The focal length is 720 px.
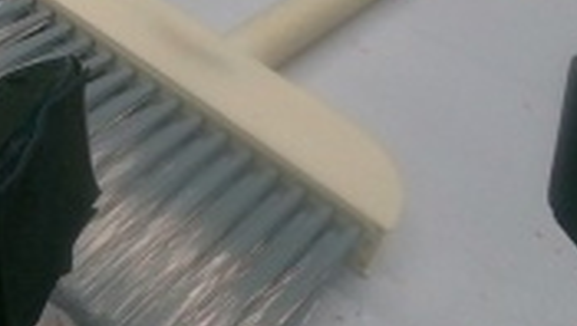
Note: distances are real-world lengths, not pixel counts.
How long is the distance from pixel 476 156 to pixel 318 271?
0.10 metres

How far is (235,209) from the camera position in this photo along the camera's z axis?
0.20 meters

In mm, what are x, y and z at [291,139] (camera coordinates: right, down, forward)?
(1, -7, 215)

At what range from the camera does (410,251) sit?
228 mm

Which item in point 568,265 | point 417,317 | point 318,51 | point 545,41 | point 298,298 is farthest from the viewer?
point 545,41

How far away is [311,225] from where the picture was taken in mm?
203

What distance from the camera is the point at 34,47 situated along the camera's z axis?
0.23 meters

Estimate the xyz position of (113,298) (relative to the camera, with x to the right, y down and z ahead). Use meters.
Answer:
(-0.042, 0.032, 0.176)

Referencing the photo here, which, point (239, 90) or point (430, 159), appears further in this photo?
point (430, 159)

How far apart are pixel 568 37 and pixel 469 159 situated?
12.7 cm

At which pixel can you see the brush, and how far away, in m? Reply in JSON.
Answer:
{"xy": [229, 97], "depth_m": 0.221}

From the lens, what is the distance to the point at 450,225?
241 mm

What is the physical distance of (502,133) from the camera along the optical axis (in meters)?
0.28

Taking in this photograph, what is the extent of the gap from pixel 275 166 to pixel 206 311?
0.05 meters

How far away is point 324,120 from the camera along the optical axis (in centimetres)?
22.6

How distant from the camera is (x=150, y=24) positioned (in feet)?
0.77

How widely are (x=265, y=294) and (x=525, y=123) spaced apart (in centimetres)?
15.5

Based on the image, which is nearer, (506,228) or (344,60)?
(506,228)
